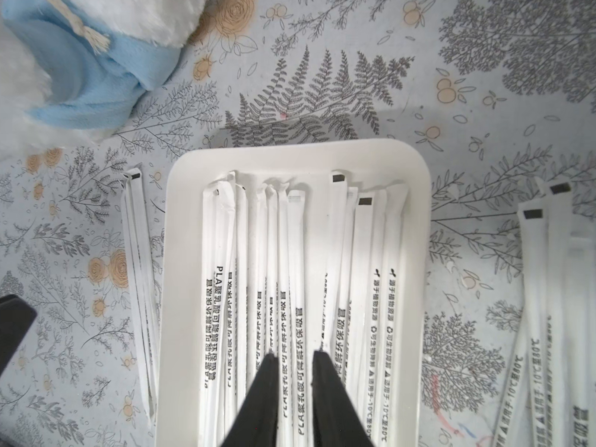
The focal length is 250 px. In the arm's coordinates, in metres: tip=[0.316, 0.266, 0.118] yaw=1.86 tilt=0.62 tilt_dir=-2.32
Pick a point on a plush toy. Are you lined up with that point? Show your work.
Plush toy: at (49, 73)
Spot straight below the gripper: (341, 306)
Offset right in the image ≈ -0.168 m
Offset up in the image ≈ 0.143 m
Image right, in the arm's axes = (cos(yaw), sin(yaw)) = (cos(1.86), sin(1.86)) = (-0.285, 0.958)
Image up, in the arm's axes = (-sin(yaw), cos(yaw)) = (-0.958, -0.285)
Move = offset right × image right + offset up × image up = -0.168 × (-0.285, 0.958) + 0.143 × (-0.958, -0.285) = (-0.089, -0.202) m
Goal = tip + move = (0.316, 0.266) + (-0.089, -0.202) = (0.227, 0.064) m
Distance to move = √((-0.089)² + (-0.202)²) = 0.221 m
Lined up (within 0.02 m)? 0.221 ≥ 0.02, so no
